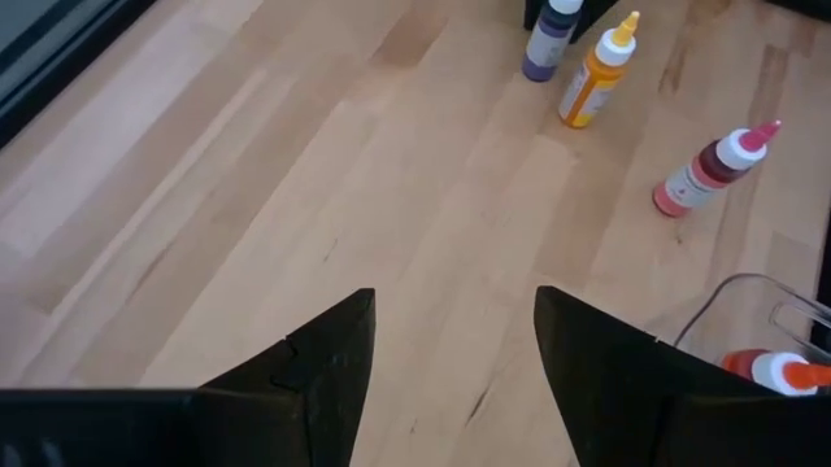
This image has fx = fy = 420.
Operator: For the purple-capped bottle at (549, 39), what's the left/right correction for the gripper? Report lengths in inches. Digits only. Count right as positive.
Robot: 4.4
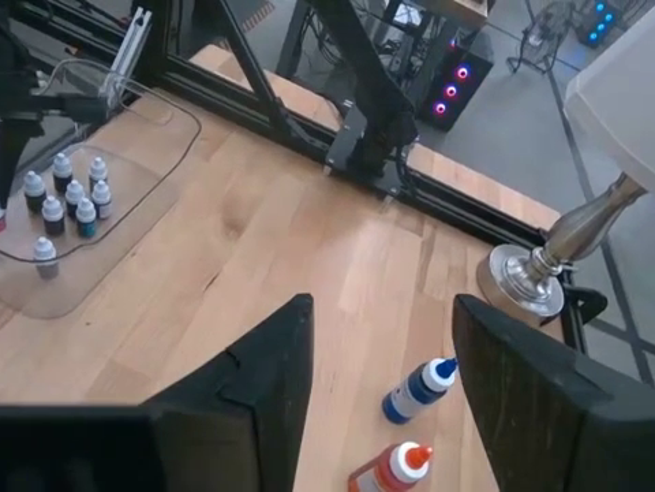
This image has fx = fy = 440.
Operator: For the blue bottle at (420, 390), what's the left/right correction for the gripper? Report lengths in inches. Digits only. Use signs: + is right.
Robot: 2.8
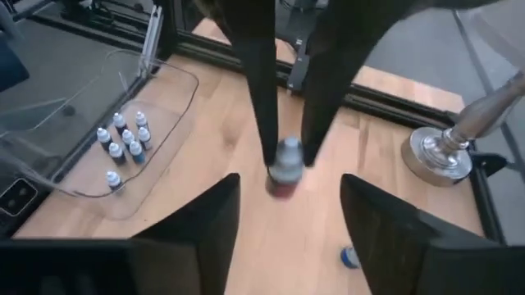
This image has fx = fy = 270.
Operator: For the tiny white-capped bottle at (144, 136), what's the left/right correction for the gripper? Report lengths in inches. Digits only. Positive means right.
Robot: -8.2
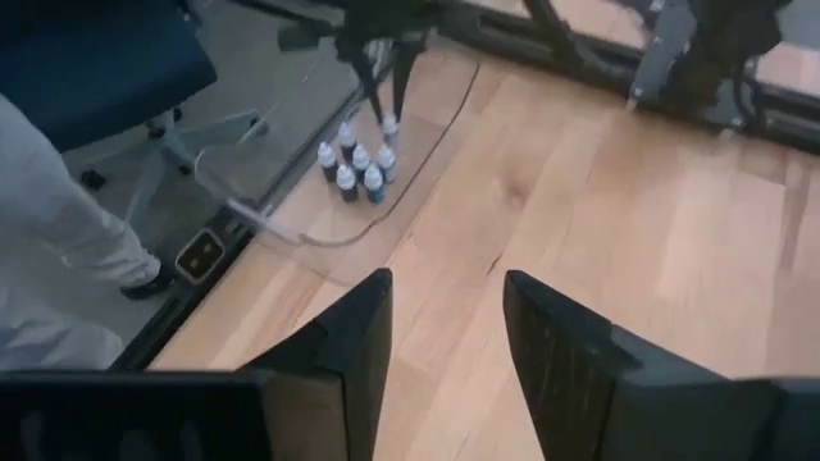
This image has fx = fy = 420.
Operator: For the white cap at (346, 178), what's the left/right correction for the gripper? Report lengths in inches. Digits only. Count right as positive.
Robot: -2.9
